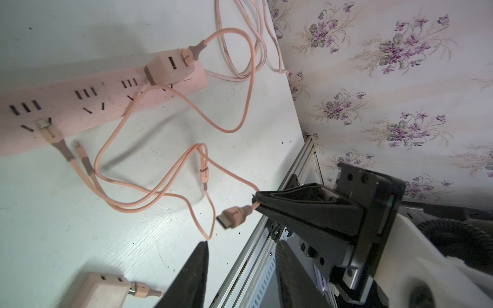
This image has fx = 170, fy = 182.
* **fingertip offset to the pink power strip at (x=83, y=103):** Left: 16 centimetres / up: 5 centimetres / forward: 11 centimetres
